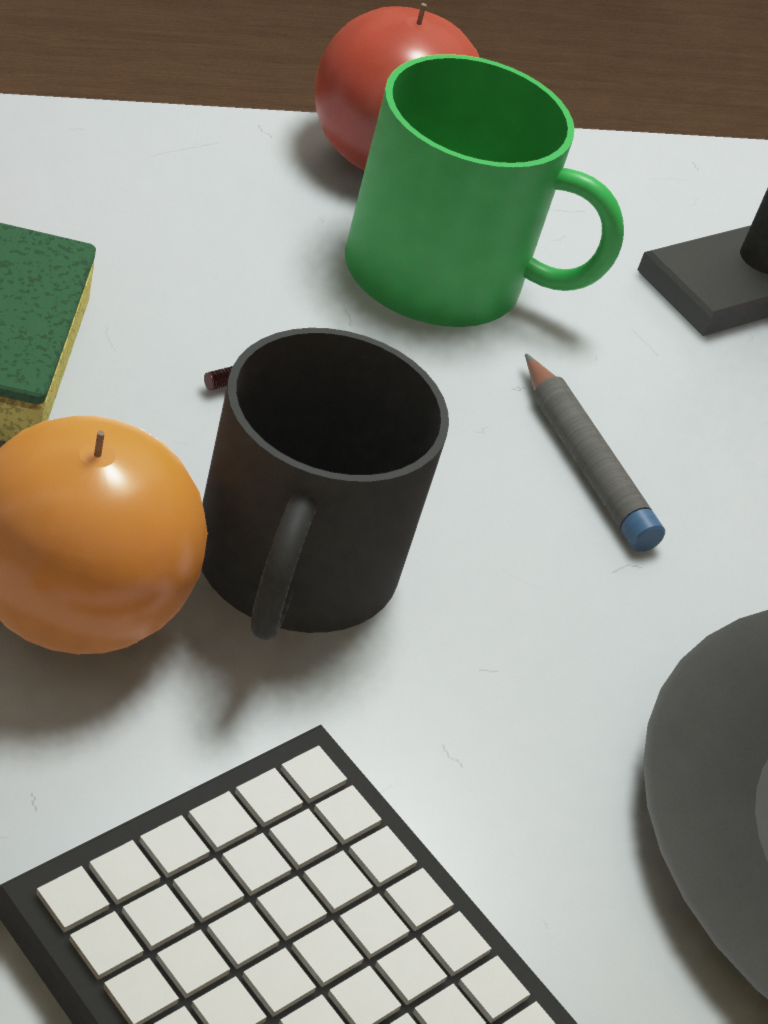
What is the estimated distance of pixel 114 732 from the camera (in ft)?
2.072

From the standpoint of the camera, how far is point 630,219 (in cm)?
92.5

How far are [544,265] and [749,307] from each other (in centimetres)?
10.7

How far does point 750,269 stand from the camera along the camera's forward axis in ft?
2.920

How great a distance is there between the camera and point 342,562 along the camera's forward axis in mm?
658

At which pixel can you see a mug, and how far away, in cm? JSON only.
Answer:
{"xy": [462, 209], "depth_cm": 78.5}

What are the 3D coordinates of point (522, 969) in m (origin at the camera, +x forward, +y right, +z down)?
(0.584, 0.044, 0.146)

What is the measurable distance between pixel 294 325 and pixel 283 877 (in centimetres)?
29.7

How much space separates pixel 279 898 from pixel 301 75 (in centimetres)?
183.8

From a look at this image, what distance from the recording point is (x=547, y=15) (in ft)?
8.318

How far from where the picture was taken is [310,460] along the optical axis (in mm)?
727

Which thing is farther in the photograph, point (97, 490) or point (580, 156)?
point (580, 156)

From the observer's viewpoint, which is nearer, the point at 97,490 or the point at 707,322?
the point at 97,490

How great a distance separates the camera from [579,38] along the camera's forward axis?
2.510 metres

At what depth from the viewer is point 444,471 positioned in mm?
762

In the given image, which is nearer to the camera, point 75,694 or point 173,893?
point 173,893

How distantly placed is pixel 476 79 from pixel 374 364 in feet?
0.683

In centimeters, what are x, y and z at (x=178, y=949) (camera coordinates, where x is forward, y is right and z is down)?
(55.9, -6.3, 13.3)
